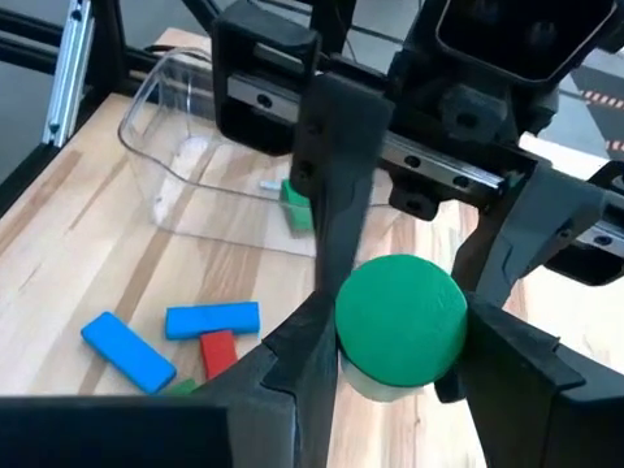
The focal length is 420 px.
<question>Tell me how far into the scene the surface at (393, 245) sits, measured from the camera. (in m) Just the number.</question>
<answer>0.468</answer>
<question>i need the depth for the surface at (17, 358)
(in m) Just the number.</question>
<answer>0.336</answer>
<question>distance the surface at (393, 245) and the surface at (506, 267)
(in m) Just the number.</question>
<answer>0.345</answer>
